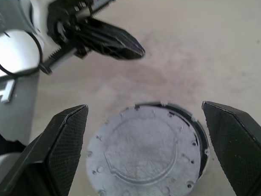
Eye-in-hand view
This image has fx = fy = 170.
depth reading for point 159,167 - 4.9 inches
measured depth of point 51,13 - 6.0 inches
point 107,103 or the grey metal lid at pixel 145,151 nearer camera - The grey metal lid at pixel 145,151
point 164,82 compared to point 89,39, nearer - Point 89,39
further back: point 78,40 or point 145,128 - Point 78,40
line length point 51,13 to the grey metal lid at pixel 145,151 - 5.9 inches
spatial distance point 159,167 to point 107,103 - 4.8 inches
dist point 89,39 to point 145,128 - 3.9 inches
